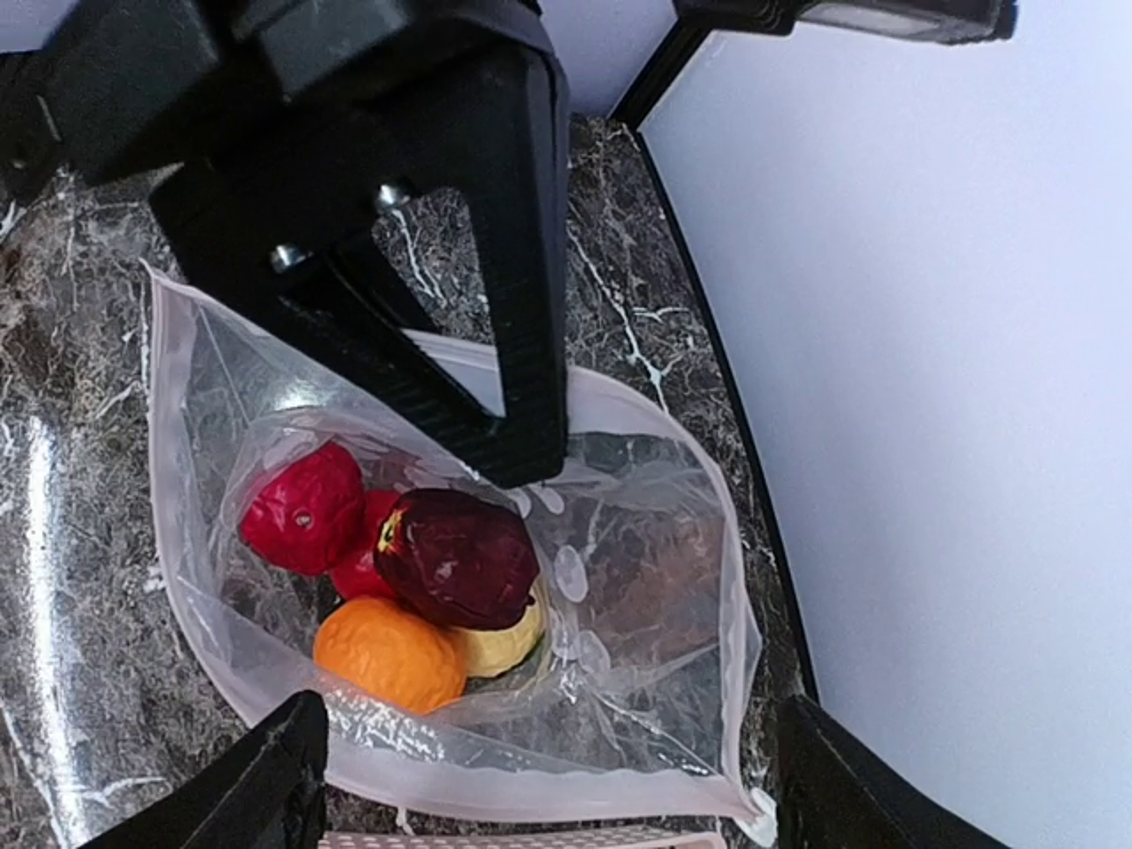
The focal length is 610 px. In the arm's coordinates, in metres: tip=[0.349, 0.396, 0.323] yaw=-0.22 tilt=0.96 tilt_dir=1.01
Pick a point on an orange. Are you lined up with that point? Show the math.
Orange: pixel (407, 662)
Going straight down, the gripper lands at: (370, 697)
Offset right in the picture ~ 0.017 m
Offset up in the picture ~ 0.019 m
Picture right, in the arm's axes = (cos(yaw), sin(yaw)) = (cos(-0.22), sin(-0.22)) = (0.976, -0.218)
Picture up, in the arm's axes = (-sin(yaw), cos(yaw)) = (0.218, 0.976)
Move = offset right * picture right + offset up * picture up = 0.017 * (0.976, -0.218) + 0.019 * (0.218, 0.976) = (0.021, 0.015) m
New position = tip + move = (0.349, 0.396) + (0.021, 0.015) = (0.370, 0.411) m
Length of the move = sqrt(0.021**2 + 0.015**2) = 0.026 m
Lined up (within 0.02 m)? 0.026 >= 0.02, so no
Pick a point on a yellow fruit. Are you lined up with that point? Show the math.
Yellow fruit: pixel (492, 653)
Going straight down, the gripper lands at: (370, 697)
Offset right in the picture ~ 0.073 m
Offset up in the picture ~ 0.028 m
Picture right, in the arm's axes = (cos(yaw), sin(yaw)) = (cos(-0.22), sin(-0.22)) = (0.976, -0.218)
Picture up, in the arm's axes = (-sin(yaw), cos(yaw)) = (0.218, 0.976)
Move = offset right * picture right + offset up * picture up = 0.073 * (0.976, -0.218) + 0.028 * (0.218, 0.976) = (0.077, 0.011) m
New position = tip + move = (0.349, 0.396) + (0.077, 0.011) = (0.426, 0.407) m
Length of the move = sqrt(0.077**2 + 0.011**2) = 0.078 m
Lined up (within 0.02 m)? 0.078 >= 0.02, so no
